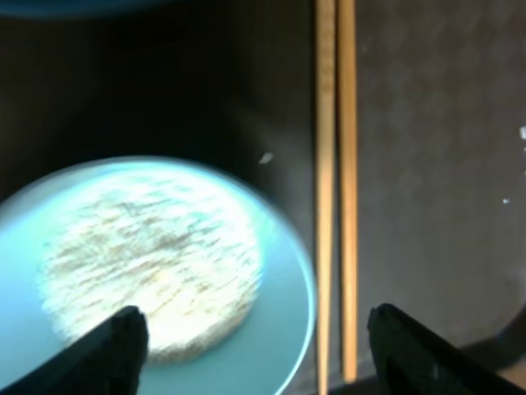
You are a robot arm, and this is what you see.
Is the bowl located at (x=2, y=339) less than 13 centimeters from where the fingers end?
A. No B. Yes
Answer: B
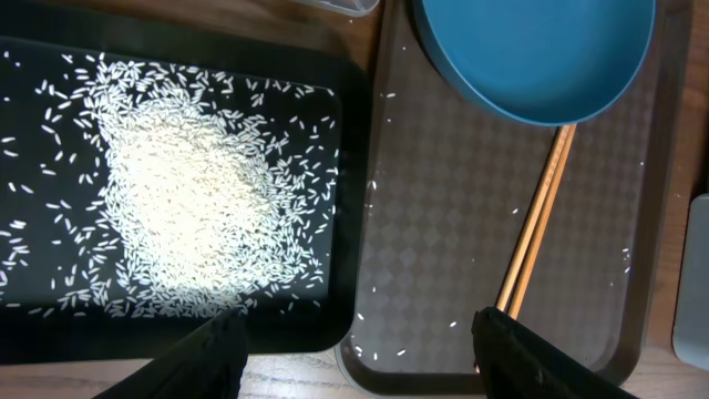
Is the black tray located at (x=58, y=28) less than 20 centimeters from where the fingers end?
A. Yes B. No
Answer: B
